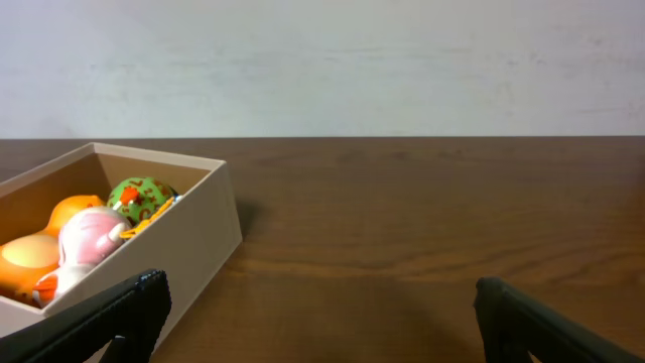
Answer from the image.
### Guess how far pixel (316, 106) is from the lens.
60 cm

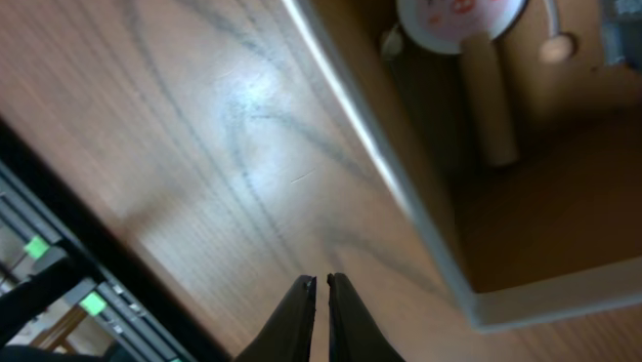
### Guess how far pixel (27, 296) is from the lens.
23 cm

